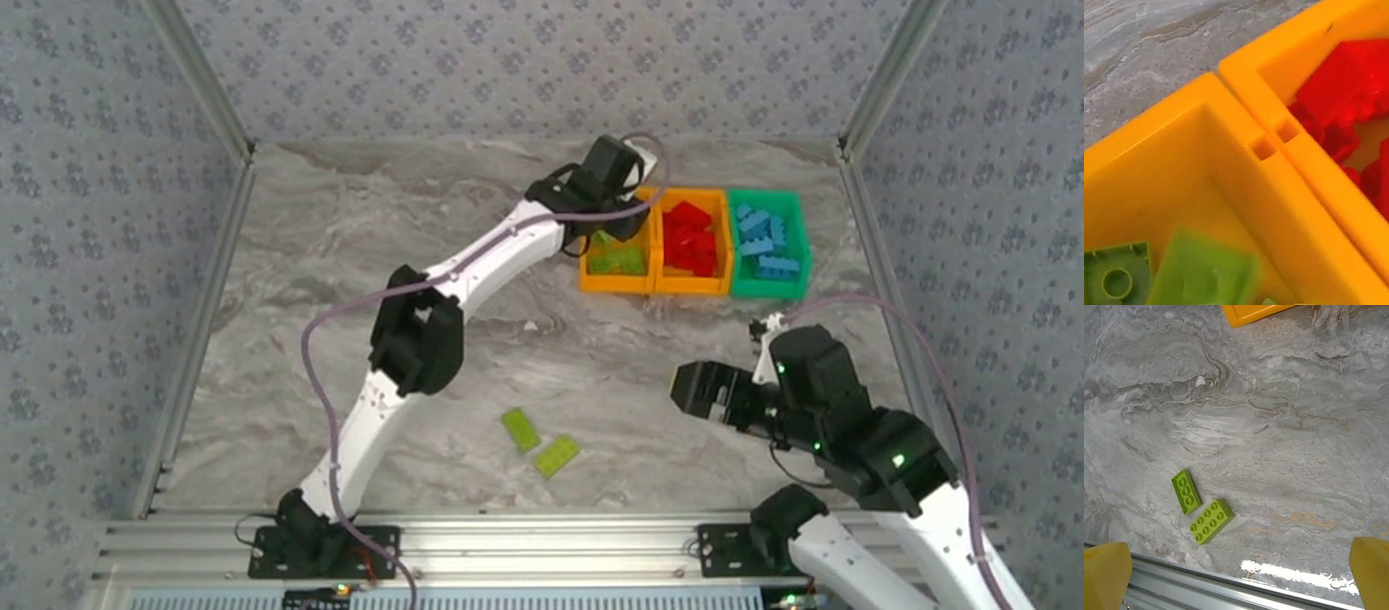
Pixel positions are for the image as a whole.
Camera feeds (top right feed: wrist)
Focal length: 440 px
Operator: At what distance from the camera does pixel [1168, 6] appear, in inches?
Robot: Depth: 10.2 inches.
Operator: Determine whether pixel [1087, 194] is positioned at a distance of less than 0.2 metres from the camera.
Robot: Yep
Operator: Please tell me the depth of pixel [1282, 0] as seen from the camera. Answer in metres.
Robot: It's 0.263 metres away.
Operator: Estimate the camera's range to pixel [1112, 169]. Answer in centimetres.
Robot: 14.4 centimetres.
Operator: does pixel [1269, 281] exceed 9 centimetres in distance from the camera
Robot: Yep
